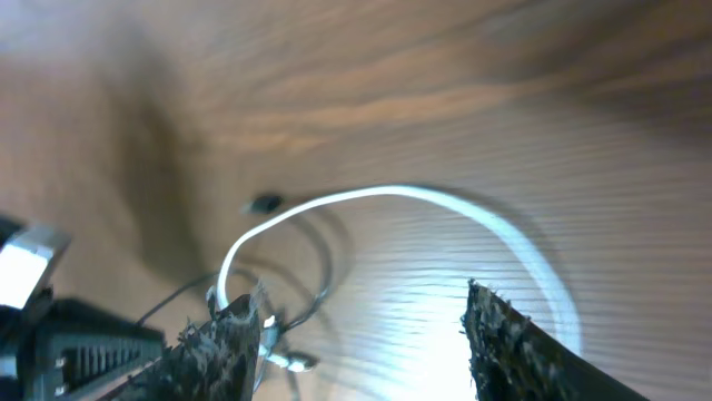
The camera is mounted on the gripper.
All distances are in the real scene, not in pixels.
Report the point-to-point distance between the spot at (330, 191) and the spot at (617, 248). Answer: Approx. 6.5 inches
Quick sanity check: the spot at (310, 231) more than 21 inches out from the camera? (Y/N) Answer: N
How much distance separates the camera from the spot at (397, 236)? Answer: Approx. 9.0 inches
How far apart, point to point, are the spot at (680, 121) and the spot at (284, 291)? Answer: Approx. 10.0 inches
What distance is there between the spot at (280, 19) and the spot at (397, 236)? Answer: Approx. 6.9 inches
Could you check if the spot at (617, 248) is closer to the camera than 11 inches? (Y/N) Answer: Y
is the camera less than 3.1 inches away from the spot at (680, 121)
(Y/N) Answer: N
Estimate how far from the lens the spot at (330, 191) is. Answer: Approx. 9.9 inches
